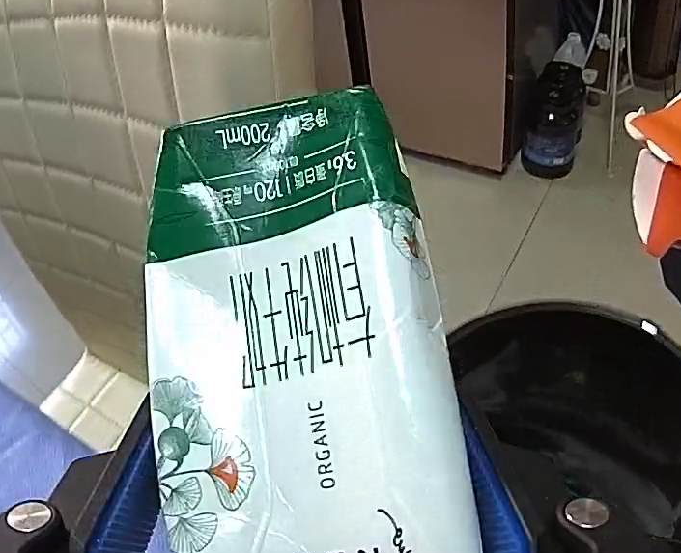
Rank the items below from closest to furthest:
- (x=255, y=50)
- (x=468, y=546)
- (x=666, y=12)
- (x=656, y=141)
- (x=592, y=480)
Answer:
(x=468, y=546)
(x=656, y=141)
(x=255, y=50)
(x=592, y=480)
(x=666, y=12)

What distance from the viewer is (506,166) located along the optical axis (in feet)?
5.140

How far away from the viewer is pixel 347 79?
62.57 inches

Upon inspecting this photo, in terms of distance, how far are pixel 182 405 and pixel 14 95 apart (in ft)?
1.373

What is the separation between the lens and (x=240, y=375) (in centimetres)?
10.3

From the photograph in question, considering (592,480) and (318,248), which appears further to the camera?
(592,480)

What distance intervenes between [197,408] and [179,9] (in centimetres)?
23.7

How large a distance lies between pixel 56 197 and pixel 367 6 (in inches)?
45.01

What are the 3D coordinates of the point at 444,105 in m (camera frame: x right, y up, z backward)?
(0.273, 0.439, -1.479)

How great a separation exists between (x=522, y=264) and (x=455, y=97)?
0.458 m

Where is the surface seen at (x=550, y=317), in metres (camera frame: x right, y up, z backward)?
(0.144, -0.029, -0.391)

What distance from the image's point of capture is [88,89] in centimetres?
35.9

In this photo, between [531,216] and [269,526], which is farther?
[531,216]

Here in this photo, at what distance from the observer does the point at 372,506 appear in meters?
0.090

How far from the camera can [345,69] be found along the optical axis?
61.44 inches

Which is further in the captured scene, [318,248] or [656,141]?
[656,141]

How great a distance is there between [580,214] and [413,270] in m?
1.478

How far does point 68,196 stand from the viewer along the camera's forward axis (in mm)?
455

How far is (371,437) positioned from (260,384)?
0.022 m

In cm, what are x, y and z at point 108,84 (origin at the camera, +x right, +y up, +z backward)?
(-14.7, 12.2, -34.3)

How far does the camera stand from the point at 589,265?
4.332 ft

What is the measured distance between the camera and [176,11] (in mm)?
272

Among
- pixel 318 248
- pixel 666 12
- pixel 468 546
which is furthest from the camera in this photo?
pixel 666 12
